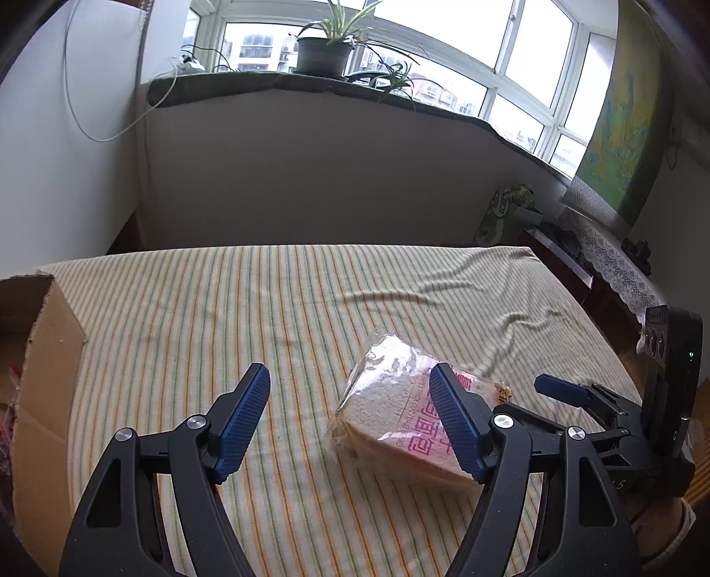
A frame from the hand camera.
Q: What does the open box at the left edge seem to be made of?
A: Brown cardboard
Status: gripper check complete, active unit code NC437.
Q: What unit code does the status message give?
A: NC437
Q: What's the distance to the striped cloth at (266, 302) from the camera position in mm? Answer in JSON.
A: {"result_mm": 222}
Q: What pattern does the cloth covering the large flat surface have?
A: Thin coloured stripes
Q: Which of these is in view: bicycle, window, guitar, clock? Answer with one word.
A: Window
